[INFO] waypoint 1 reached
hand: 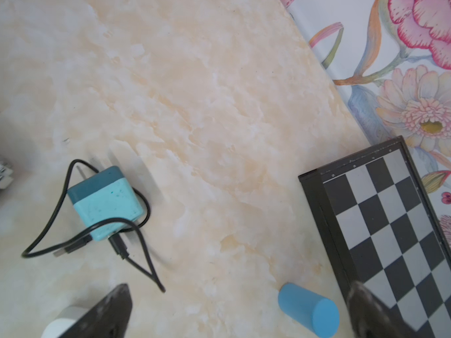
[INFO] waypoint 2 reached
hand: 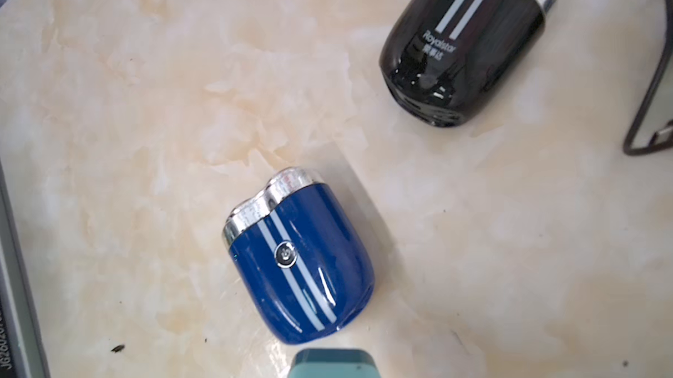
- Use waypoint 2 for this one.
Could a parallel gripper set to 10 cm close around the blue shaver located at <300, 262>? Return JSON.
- {"result": true}
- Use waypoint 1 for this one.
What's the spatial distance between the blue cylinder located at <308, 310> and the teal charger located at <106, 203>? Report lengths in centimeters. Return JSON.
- {"result_cm": 19.2}
